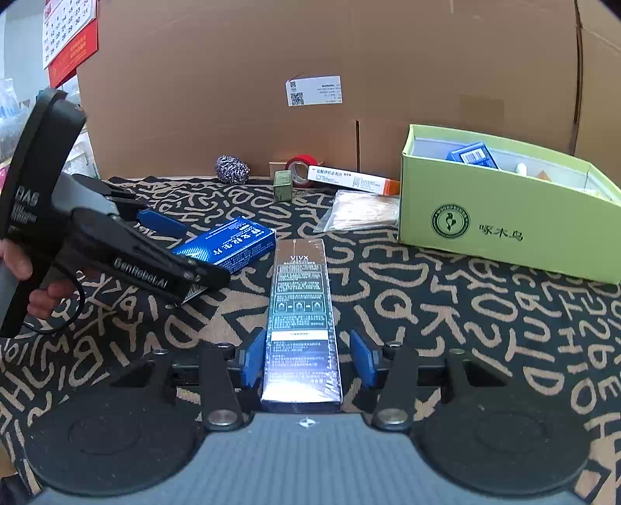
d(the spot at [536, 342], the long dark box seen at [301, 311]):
17.6 cm.
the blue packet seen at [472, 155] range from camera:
27.5 cm.
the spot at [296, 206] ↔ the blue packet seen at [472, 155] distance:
22.1 cm.
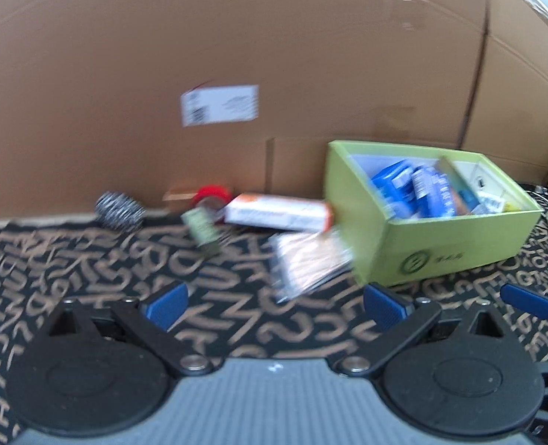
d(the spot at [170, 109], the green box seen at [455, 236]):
33.2 cm.
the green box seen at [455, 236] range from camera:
23.1 cm.
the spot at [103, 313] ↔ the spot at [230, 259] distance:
20.2 cm.
